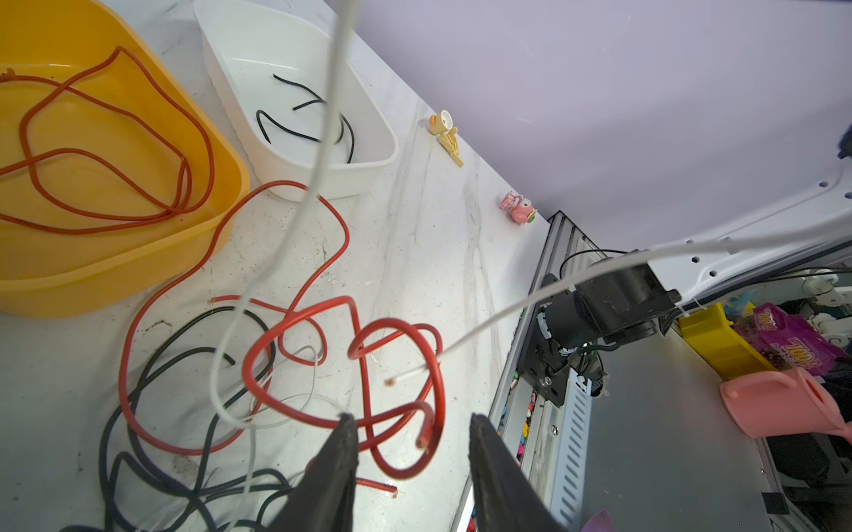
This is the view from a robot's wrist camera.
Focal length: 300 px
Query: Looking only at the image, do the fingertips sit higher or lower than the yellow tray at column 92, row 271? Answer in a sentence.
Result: In the image, the fingertips appear lower than the yellow tray at column 92, row 271.
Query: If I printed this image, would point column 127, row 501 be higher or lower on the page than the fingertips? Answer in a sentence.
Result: In the image, point column 127, row 501 appears lower than the fingertips.
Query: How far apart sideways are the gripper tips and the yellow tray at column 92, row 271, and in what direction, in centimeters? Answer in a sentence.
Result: For the fingers to line up with the yellow tray at column 92, row 271, the hand should shift 17.3 centimeters left.
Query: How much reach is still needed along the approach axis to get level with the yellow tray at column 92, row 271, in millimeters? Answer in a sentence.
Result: In the pointing direction, the distance still to close between the jaws and the yellow tray at column 92, row 271 is 82 millimeters.
